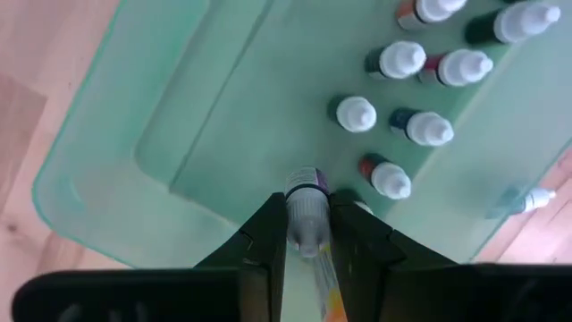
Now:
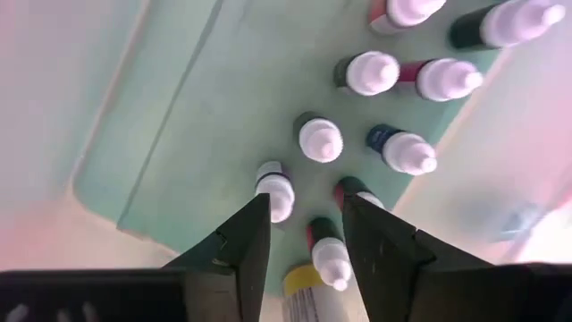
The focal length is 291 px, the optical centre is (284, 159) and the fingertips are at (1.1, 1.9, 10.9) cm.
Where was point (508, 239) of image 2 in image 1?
[497, 216]
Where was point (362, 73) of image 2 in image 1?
[395, 58]
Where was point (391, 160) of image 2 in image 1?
[412, 134]
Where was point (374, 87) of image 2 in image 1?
[405, 70]
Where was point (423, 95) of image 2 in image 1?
[443, 80]
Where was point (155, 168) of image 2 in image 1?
[205, 141]
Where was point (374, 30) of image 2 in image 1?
[402, 26]
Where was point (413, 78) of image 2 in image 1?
[435, 66]
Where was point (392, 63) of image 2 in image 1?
[420, 51]
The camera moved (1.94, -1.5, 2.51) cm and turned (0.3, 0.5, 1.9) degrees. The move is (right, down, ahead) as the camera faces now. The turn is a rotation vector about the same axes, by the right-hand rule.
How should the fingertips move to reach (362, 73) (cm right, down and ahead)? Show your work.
In image 1: (395, 58)
Lens distortion: small
Without the rotation = (395, 58) rotated by (-0.3, -0.5, -1.9) degrees = (389, 56)
Parallax in x = 389 - 362 = 27 px
Pixels from centre = 389 - 284 = 105 px
Depth = (focal length * move right - pixels from centre * move ahead) / parallax = (291 * 1.94 - 105 * 2.51) / 27 = (564.54 - 263.55) / 27 = 300.99 / 27 = 11.1 cm
Right of the camera = (x - centre x) * depth / focal length = (362 - 284) * 11.1 / 291 = 3.0 cm
Down from the camera = (y - centre y) * depth / focal length = (73 - 159) * 11.1 / 291 = -3.3 cm
Offset = (right, down, depth) - fingertips = (3.0, -3.3, 11.1) - (1.1, 1.9, 10.9) = (1.9, -5.2, 0.2) cm
Would the fingertips close on that exact spot? no
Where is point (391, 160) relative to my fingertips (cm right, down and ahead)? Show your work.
In image 1: (412, 134)
Lens distortion: small
Without the rotation = (412, 134) rotated by (-0.3, -0.5, -1.9) degrees = (408, 131)
Parallax in y = 131 - 160 = -29 px
Pixels from centre = 131 - 159 = -28 px
Depth = (focal length * move down - pixels from centre * move ahead) / parallax = (291 * (-1.5) - (-28) * 2.51) / (-29) = (-436.5 - (-70.28)) / (-29) = -366.22 / (-29) = 12.6 cm
Right of the camera = (x - centre x) * depth / focal length = (391 - 284) * 12.6 / 291 = 4.6 cm
Down from the camera = (y - centre y) * depth / focal length = (160 - 159) * 12.6 / 291 = 0.0 cm
Offset = (right, down, depth) - fingertips = (4.6, 0.0, 12.6) - (1.1, 1.9, 10.9) = (3.5, -1.9, 1.7) cm
Would the fingertips close on that exact spot? no
